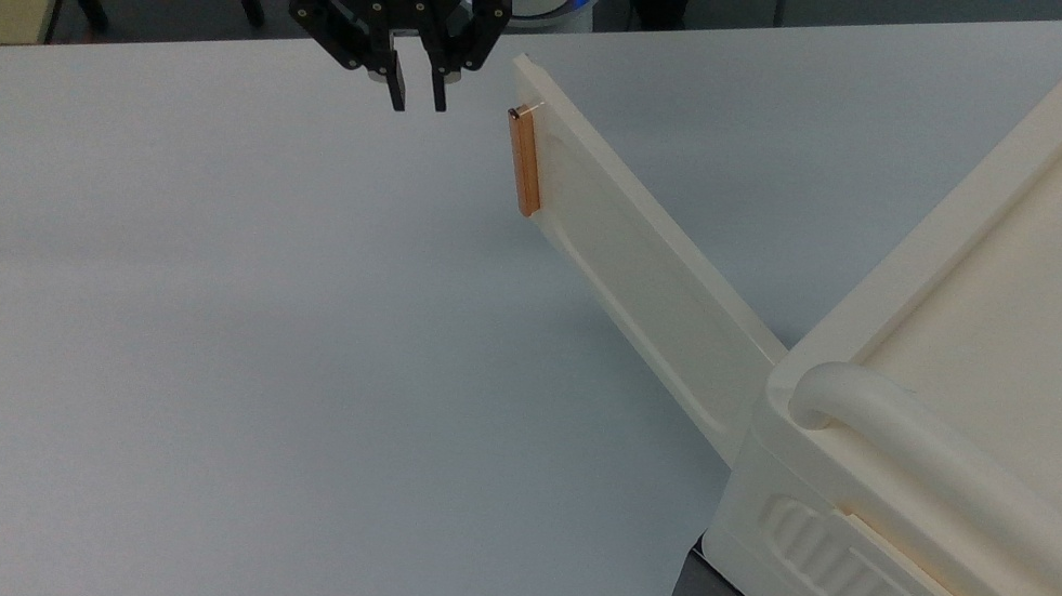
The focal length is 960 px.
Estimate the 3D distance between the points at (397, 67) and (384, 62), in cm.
2.6
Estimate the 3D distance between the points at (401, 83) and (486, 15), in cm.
9.9
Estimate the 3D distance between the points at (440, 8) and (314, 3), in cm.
7.6
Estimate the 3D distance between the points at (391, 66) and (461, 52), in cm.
4.7
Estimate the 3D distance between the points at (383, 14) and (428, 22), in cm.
2.6
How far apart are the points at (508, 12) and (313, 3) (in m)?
0.117
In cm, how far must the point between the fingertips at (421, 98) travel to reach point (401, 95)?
1.7
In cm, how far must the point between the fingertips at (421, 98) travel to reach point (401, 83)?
1.8
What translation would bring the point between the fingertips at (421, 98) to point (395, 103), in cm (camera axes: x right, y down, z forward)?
-1.5, 0.7, -1.3
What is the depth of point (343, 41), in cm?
60.5
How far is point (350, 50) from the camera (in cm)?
61.2
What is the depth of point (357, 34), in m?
0.624
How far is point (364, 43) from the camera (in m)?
0.623
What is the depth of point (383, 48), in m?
0.604
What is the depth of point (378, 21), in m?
0.582
